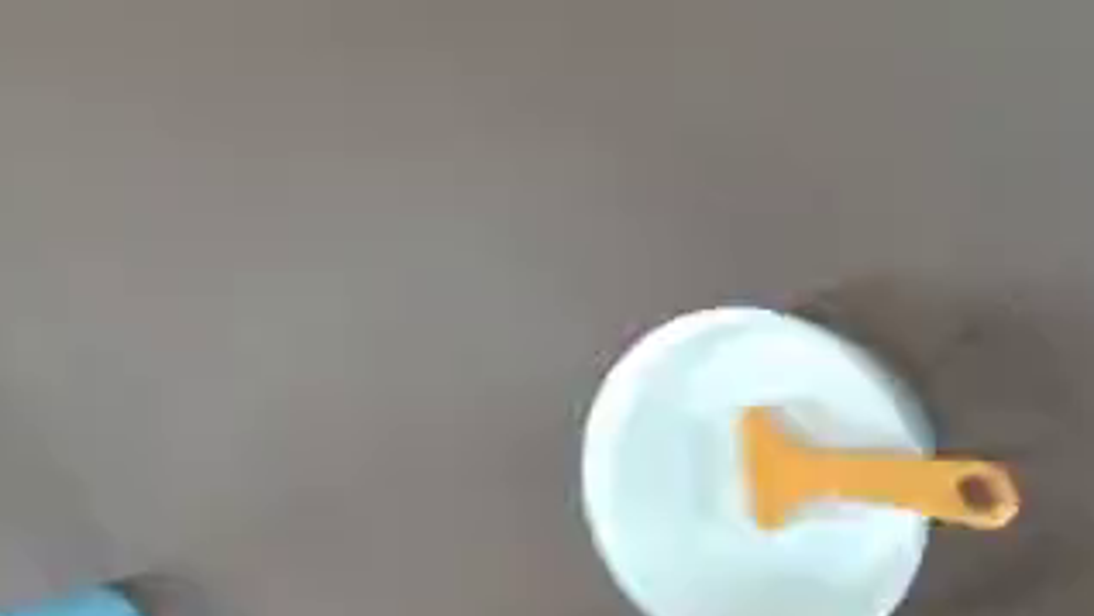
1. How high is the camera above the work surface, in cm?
42.4
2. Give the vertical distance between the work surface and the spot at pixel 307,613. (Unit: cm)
0.0
